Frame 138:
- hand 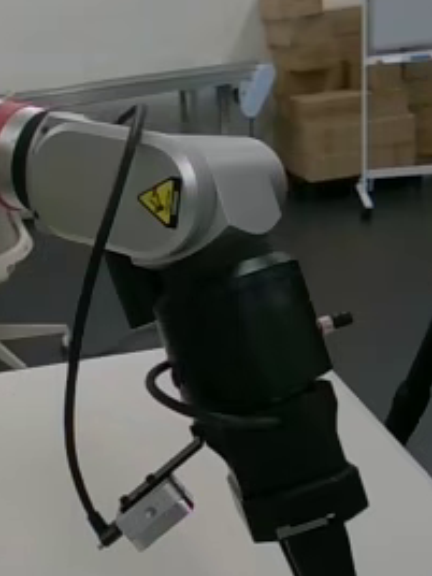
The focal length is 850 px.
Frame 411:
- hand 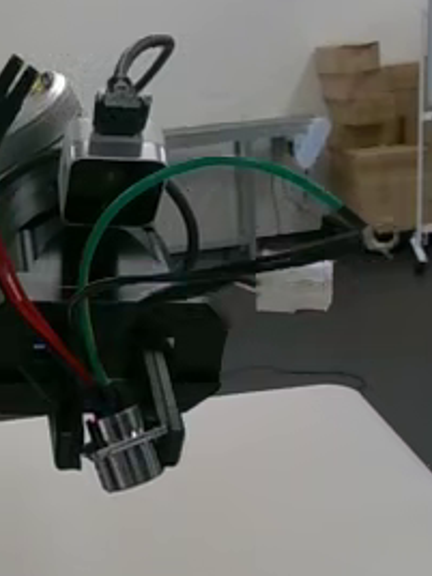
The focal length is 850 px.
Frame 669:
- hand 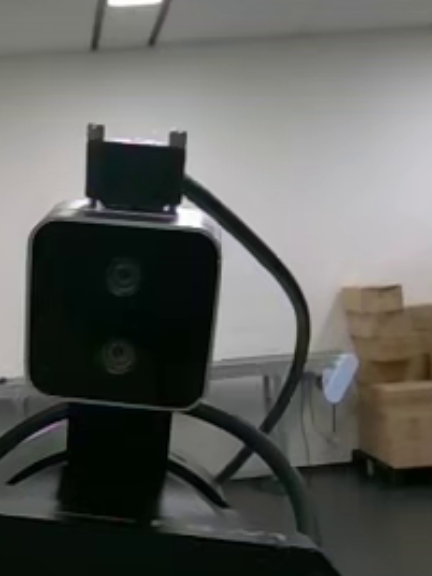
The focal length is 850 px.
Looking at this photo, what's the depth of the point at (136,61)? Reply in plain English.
The camera is separated from the point at (136,61) by 5.13 meters.
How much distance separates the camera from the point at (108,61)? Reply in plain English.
In this image, the depth of the point at (108,61) is roughly 5.12 meters.
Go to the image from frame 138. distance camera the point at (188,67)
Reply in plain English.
The point at (188,67) appears at a camera distance of 4.81 meters.
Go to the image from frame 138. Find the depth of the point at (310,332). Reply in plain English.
The point at (310,332) lies at roughly 0.45 meters from the camera.
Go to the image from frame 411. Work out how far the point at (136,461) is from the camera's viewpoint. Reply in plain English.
The distance between the lens and the point at (136,461) is 0.36 meters.
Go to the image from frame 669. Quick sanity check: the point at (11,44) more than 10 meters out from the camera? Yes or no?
No.
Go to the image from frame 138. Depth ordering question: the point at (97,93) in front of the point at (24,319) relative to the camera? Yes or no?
No.
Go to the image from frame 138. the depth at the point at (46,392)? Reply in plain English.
The distance from the camera to the point at (46,392) is 1.15 meters.
